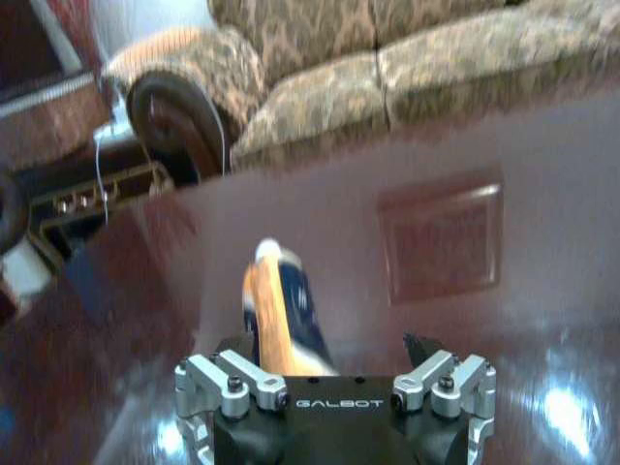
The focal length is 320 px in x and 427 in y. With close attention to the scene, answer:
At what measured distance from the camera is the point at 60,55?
197.0cm

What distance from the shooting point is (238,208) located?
54.4cm

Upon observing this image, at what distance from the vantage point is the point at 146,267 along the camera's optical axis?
485mm

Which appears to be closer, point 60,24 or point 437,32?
point 437,32

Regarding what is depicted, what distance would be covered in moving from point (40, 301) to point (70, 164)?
1.061 m

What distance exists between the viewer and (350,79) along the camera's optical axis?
111.2 cm

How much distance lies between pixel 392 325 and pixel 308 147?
75.7 cm

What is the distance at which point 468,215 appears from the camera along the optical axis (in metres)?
0.366

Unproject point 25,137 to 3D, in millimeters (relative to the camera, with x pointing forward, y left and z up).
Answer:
(1304, 1196, 317)

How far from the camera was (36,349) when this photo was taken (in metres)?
0.409

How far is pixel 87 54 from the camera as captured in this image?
174.9cm

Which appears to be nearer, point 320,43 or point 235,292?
point 235,292

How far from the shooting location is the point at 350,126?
0.966 meters

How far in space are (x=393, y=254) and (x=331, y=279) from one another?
7.3 centimetres

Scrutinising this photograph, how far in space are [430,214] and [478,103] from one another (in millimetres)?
636

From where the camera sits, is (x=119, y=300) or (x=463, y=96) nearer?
(x=119, y=300)

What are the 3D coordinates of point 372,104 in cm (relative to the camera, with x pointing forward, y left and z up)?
(96.0, -18.2, 30.8)

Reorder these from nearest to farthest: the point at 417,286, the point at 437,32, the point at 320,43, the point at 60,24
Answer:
the point at 417,286 → the point at 437,32 → the point at 320,43 → the point at 60,24

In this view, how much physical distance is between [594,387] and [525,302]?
6.7 cm

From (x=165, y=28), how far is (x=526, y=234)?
2.064 metres

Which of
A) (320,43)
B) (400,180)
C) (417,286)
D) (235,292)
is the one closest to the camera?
(417,286)

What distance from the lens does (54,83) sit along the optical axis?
1345 millimetres

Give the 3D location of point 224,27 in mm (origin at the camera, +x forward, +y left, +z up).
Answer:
(1466, 414, 740)
